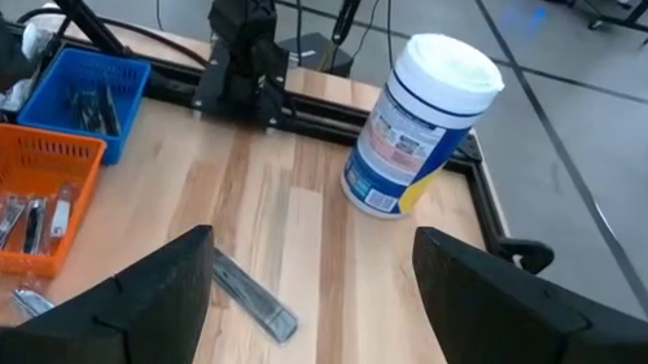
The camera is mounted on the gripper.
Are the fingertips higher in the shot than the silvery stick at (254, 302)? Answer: yes
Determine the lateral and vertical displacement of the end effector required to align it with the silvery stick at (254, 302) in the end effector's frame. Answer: left 31 mm, then down 219 mm
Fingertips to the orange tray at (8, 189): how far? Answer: 449 mm
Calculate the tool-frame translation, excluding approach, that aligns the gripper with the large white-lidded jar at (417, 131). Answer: right 139 mm, then down 60 mm
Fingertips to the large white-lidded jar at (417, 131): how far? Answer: 365 mm
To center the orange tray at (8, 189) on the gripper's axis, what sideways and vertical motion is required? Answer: left 296 mm, then down 120 mm
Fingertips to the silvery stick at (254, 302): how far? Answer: 339 mm
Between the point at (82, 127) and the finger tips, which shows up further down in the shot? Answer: the finger tips
